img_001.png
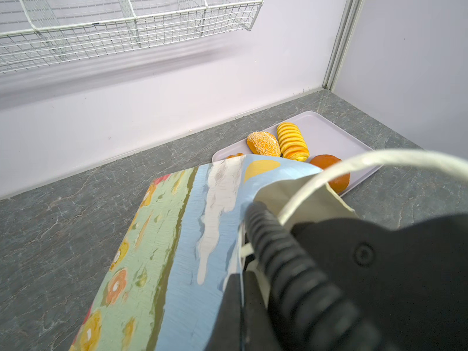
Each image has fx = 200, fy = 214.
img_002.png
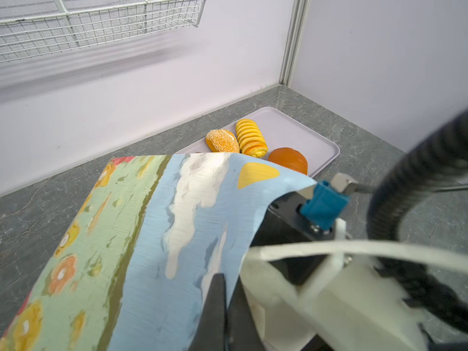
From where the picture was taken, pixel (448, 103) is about 48.7 centimetres away.
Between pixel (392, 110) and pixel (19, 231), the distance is 92.1 centimetres.
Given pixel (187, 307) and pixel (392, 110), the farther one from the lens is pixel (392, 110).
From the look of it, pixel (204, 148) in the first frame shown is 55.8 centimetres from the camera.
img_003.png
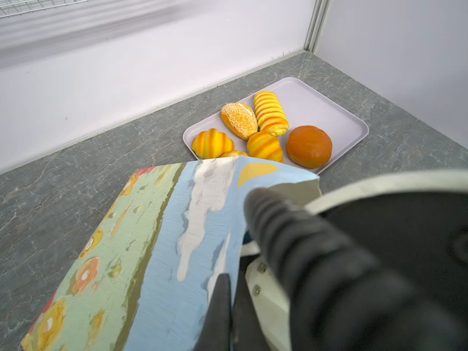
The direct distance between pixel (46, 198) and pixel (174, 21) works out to 45.9 centimetres.
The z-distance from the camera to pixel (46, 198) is 38.8 centimetres.
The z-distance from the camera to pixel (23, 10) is 31.4 centimetres.
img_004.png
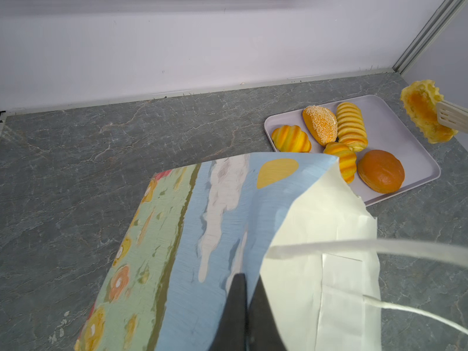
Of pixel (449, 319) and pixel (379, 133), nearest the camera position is pixel (449, 319).
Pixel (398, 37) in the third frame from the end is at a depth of 51.0 centimetres.
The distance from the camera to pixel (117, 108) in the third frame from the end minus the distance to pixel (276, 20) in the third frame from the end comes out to -15.2 centimetres.
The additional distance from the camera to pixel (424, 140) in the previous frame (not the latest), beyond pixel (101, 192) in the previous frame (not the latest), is 8.3 centimetres.
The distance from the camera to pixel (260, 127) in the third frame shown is 45.0 centimetres.
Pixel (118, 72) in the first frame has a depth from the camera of 45.5 centimetres.
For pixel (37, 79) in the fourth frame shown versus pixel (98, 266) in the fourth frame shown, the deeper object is pixel (37, 79) in the fourth frame shown.
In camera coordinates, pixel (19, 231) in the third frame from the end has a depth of 37.0 centimetres.
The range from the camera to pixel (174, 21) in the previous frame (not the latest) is 45.2 centimetres.
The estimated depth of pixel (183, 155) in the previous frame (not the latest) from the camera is 44.9 centimetres.
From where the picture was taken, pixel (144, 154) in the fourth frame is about 44.1 centimetres away.
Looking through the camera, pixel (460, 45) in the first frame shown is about 44.1 centimetres away.
